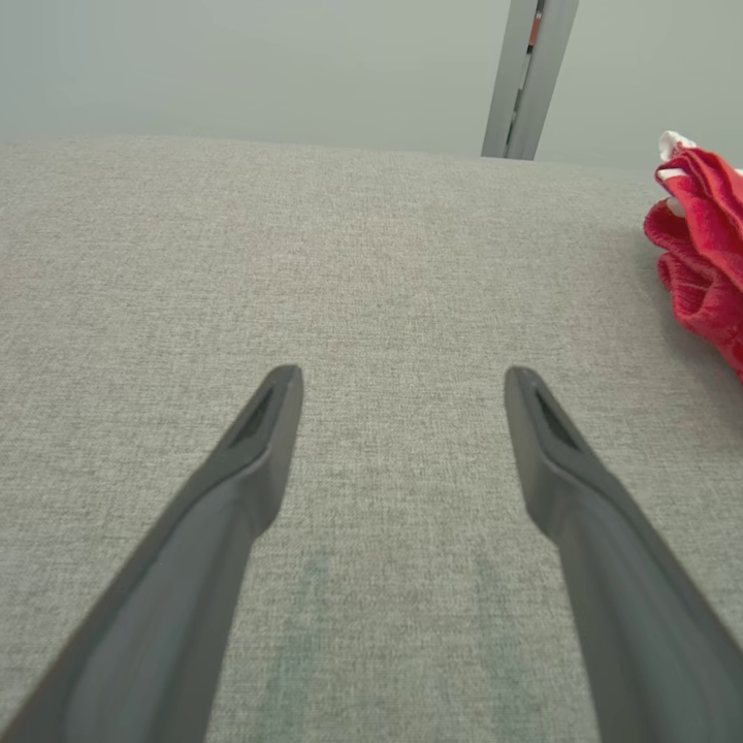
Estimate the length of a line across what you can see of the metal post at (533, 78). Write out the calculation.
True size ≈ 7.6 cm
Edge pixels: (496, 71), (555, 83)
Size in pixels = √((555 − 496)² + (83 − 71)²) = 60 px
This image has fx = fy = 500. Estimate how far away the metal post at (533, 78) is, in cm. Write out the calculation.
Depth = focal length × true size / size in pixels = 500 × 7.6 / 60 = 63.3 cm
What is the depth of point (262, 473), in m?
0.079
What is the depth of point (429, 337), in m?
0.210
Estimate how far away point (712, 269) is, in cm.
20.6
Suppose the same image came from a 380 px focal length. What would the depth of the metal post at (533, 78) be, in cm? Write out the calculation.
Depth = focal length × true size / size in pixels = 380 × 7.6 / 60 = 48.1 cm
